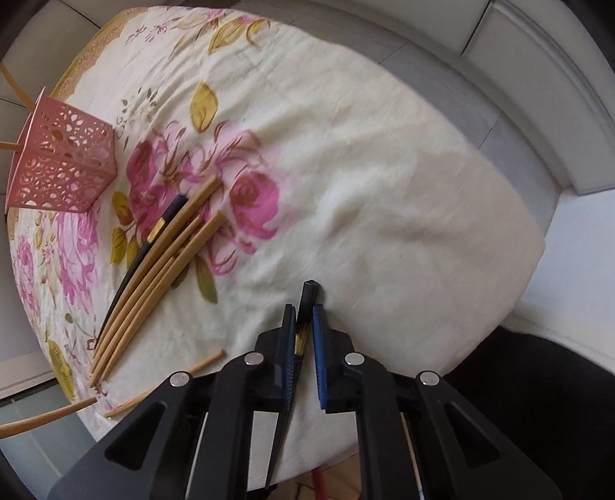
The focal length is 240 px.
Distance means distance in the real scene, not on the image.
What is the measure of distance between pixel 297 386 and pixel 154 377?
0.408 feet

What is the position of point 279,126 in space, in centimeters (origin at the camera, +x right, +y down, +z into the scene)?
(-1.7, -7.3, 13.0)

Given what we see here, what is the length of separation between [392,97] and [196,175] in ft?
0.44

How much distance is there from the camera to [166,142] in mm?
145

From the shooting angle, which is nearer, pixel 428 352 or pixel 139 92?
pixel 428 352

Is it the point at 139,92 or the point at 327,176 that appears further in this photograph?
the point at 139,92

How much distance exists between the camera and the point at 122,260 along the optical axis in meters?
0.15

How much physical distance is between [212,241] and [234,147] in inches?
2.35

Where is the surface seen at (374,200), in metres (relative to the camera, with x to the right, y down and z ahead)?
(0.035, -0.026, 0.122)

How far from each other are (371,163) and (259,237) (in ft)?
0.24

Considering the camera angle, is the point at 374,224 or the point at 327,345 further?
the point at 374,224

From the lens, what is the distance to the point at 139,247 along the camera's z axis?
0.484 feet

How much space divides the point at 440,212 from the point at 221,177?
0.13 metres

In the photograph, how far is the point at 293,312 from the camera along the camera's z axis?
0.12m

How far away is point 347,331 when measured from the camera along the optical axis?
12.5 cm

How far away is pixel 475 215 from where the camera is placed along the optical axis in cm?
11.2

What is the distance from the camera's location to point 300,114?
12.8 centimetres

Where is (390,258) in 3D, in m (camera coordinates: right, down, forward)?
(0.043, 0.005, 0.121)

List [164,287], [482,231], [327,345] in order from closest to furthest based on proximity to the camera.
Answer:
[327,345]
[482,231]
[164,287]

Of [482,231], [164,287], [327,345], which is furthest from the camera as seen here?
[164,287]

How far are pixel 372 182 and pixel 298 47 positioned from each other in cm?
11.8

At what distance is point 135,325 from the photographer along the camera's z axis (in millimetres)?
146

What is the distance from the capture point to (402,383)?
69mm
